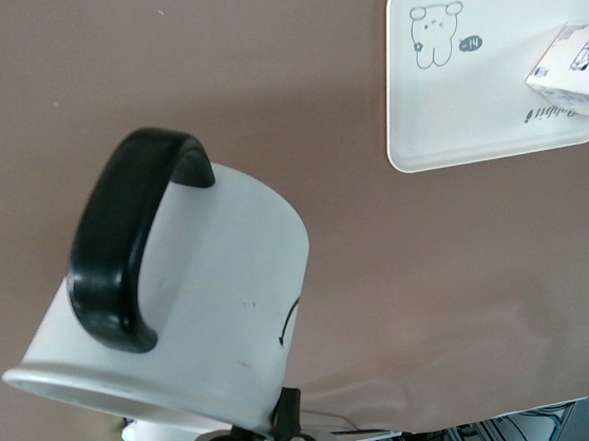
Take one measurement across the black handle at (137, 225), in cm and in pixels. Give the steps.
Actual span ≈ 5.6 cm
Endpoints: (97, 339), (172, 131)
Apparent span = sqrt((172 - 97)^2 + (339 - 131)^2) = 221 px
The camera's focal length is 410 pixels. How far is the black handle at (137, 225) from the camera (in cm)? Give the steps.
Distance from the camera = focal length * actual span / apparent span = 410 * 5.6 / 221 = 10.4 cm
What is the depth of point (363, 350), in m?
0.699
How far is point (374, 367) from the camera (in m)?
0.726
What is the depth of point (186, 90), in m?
0.441
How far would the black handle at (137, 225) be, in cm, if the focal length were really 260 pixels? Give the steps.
Distance from the camera = focal length * actual span / apparent span = 260 * 5.6 / 221 = 6.6 cm
